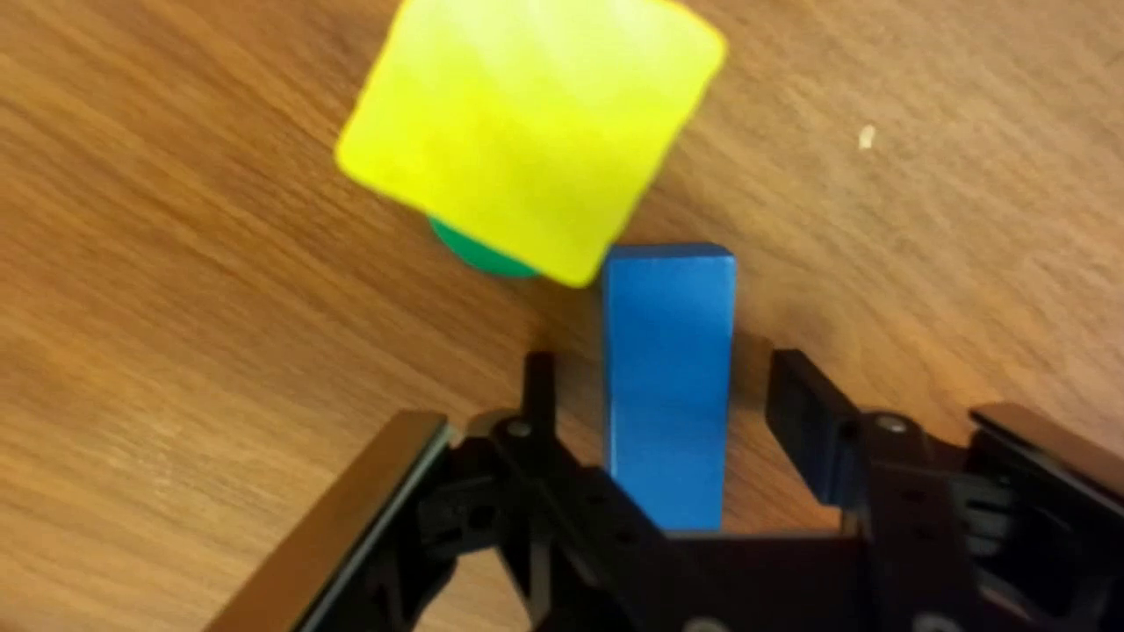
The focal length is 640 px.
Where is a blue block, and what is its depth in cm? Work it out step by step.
Pixel: (669, 283)
Edge pixels: (606, 387), (728, 387)
Size in the image = 728 - 606 = 122 px
Physical size ≈ 2.9 cm
Distance = focal length · physical size / size in the image = 640 · 2.9 / 122 = 15.2 cm
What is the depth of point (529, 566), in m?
0.107
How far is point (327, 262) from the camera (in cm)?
15.2
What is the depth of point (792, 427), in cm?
15.4
